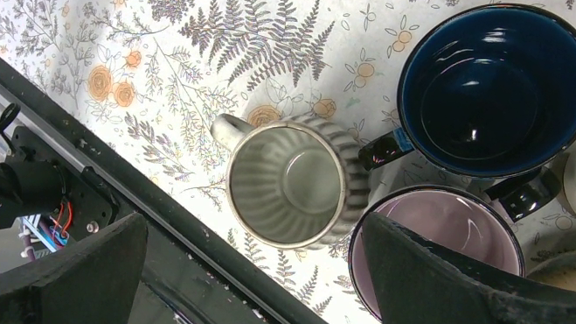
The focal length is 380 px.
Query: In image coordinates, is the ribbed grey mug located right or left of the blue cup?
Result: Left
Query: Image-space vertical direction needed to move the blue cup onto the ribbed grey mug: up or down?
Result: Down
